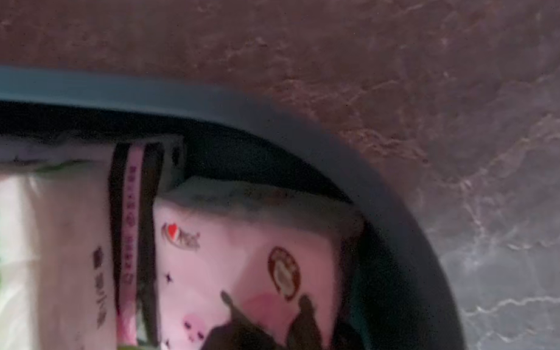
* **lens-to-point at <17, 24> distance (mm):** 132
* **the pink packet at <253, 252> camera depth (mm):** 88
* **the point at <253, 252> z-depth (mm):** 88
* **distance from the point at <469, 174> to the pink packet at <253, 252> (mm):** 79
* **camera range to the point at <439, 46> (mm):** 123
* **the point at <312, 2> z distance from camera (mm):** 124
